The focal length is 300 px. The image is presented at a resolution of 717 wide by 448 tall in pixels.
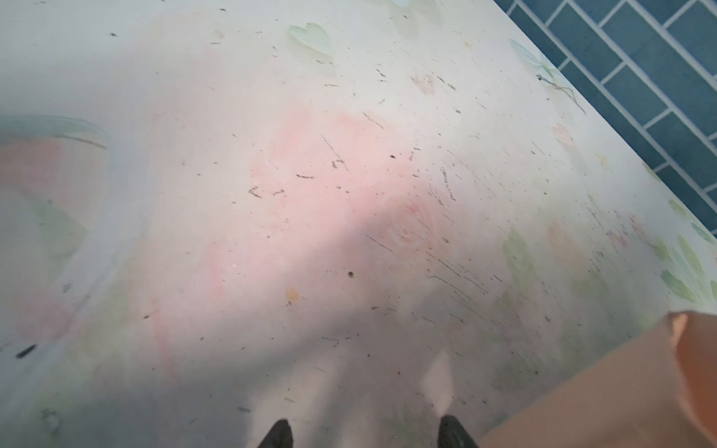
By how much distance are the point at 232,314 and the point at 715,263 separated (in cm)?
56.4

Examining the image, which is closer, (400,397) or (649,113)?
(400,397)

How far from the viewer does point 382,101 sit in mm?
245

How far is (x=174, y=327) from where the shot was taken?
4.51 inches

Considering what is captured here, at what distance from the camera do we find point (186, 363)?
0.360 ft

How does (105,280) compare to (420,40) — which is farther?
(420,40)

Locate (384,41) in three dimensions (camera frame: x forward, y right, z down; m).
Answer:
(0.293, 0.024, -0.154)

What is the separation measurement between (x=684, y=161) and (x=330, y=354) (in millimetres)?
628

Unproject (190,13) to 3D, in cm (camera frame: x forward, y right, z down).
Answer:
(20.8, -10.7, -12.4)

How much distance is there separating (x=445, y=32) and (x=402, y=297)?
12.61 inches

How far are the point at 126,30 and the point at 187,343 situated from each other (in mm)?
170

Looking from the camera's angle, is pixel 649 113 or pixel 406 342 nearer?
pixel 406 342

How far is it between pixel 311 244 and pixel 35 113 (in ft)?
0.424

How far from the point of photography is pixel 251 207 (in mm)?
154

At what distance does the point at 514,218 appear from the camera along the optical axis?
24.0 centimetres

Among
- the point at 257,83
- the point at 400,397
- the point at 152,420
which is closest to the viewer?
the point at 152,420

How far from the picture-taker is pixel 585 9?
19.04 inches

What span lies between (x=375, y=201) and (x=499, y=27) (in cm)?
39.7

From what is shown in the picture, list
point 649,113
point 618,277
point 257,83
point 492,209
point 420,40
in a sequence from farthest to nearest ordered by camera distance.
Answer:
point 649,113 → point 420,40 → point 618,277 → point 492,209 → point 257,83

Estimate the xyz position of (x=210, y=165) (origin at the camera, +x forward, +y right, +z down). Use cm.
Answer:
(15.7, -7.6, -2.6)

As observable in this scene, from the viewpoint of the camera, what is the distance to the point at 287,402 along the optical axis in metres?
0.115

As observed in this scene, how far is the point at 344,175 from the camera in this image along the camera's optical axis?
7.48 inches

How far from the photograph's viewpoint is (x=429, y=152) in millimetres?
237
